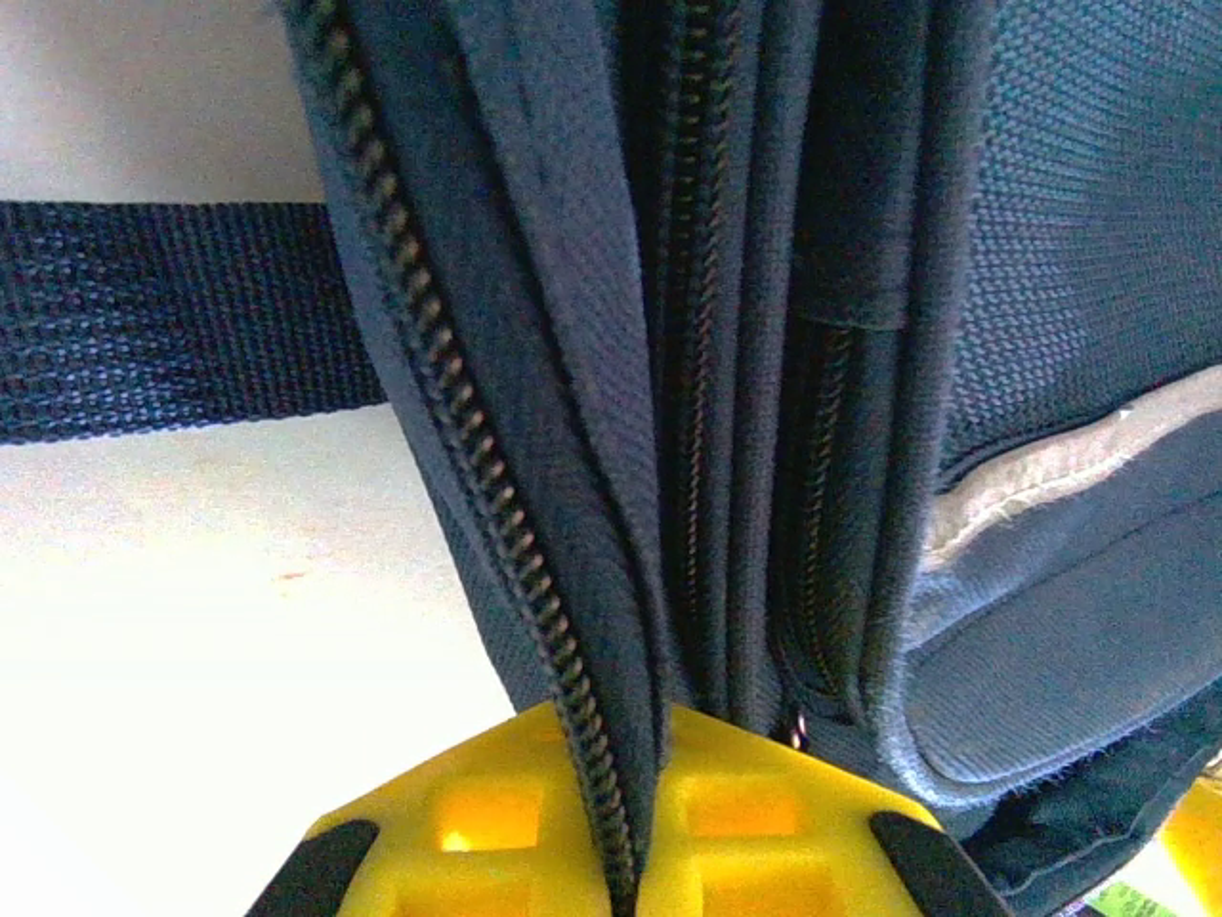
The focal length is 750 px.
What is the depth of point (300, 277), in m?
0.097
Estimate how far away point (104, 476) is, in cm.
9.6
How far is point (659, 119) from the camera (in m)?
0.083
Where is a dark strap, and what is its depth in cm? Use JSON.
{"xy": [149, 316], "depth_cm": 9.0}
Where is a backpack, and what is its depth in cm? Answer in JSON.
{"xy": [791, 323], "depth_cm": 10.2}
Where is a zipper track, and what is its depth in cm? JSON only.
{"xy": [319, 29], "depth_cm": 4.8}
